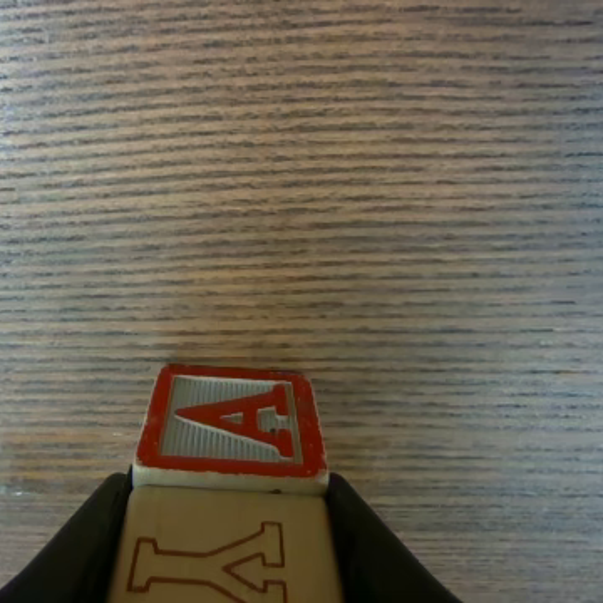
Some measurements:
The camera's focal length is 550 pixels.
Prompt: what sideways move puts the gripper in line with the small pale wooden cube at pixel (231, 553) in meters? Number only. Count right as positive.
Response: 0.001

